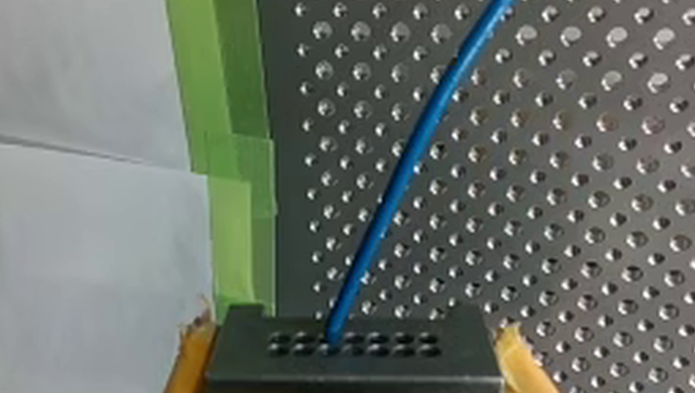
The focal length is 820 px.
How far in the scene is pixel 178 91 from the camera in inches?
17.77

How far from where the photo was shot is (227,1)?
0.422 m

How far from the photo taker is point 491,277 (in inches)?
17.68

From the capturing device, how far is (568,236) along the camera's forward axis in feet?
1.389

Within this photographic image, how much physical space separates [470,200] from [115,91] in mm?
206

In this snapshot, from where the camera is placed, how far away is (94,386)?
583 millimetres

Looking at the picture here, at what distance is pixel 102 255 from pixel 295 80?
0.614ft

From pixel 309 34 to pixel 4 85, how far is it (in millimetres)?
197

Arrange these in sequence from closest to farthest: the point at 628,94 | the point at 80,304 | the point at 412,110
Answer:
the point at 628,94, the point at 412,110, the point at 80,304

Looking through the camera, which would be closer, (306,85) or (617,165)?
(617,165)

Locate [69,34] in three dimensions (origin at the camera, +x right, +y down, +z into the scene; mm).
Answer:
(-153, -89, 458)

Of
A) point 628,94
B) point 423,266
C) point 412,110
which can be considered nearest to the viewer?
point 628,94

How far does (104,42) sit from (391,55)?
161mm

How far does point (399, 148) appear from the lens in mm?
434

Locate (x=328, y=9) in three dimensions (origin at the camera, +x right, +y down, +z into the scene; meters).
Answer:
(-0.009, -0.092, 0.409)

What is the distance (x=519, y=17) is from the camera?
0.386m

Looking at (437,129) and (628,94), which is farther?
(437,129)

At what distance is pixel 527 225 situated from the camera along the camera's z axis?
0.427 metres

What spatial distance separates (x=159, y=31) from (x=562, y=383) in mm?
294

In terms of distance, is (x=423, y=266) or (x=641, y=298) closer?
(x=641, y=298)

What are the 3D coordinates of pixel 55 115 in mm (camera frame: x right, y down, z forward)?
(-171, -47, 484)

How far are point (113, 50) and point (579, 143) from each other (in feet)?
0.826

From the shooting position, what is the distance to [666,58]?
1.233ft
